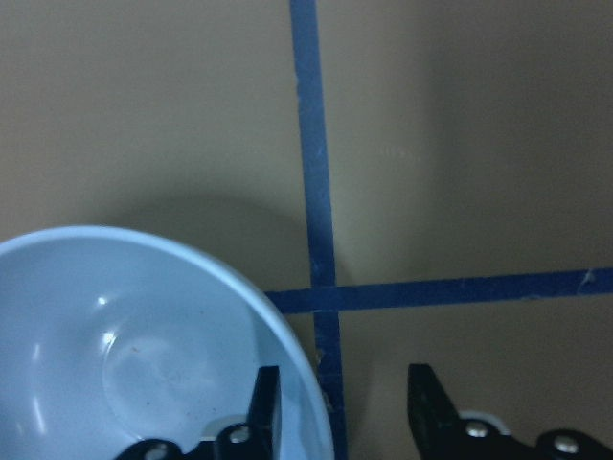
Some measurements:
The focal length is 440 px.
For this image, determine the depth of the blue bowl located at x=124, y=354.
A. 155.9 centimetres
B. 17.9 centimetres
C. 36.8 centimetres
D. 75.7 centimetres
B
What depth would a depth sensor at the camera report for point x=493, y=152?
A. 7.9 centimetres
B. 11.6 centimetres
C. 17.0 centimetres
C
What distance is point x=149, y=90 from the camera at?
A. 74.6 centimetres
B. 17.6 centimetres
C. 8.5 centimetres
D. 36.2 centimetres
B
